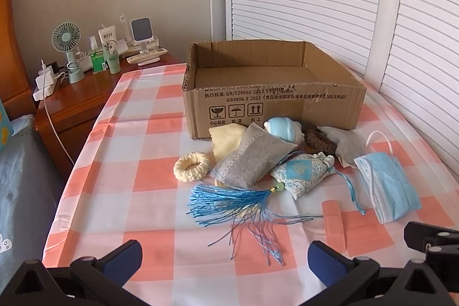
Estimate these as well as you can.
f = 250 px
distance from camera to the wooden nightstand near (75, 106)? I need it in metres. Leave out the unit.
0.58

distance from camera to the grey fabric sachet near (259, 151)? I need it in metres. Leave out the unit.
0.27

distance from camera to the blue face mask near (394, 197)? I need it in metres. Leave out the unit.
0.24

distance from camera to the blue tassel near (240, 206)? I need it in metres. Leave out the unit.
0.26

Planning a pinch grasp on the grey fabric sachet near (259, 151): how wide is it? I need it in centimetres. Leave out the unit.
4

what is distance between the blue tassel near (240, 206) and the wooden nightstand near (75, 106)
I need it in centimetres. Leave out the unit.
57

